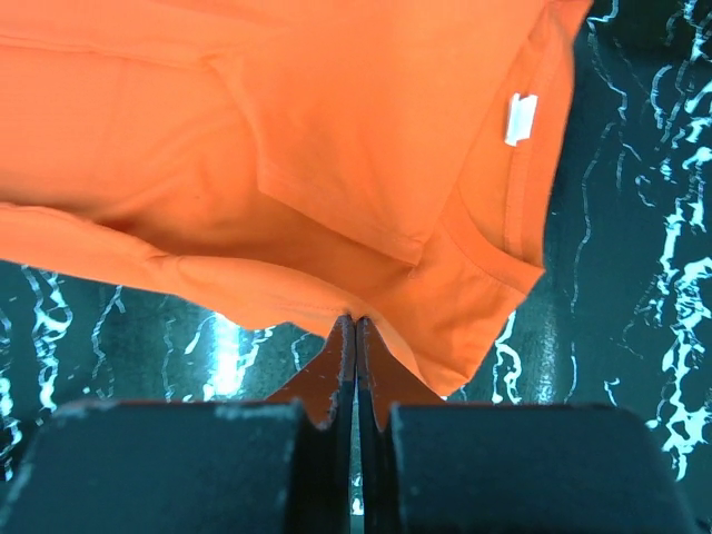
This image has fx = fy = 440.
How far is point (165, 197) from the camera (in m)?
0.299
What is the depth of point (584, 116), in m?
0.292
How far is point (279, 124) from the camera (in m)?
0.289
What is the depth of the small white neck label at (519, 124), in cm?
27.0
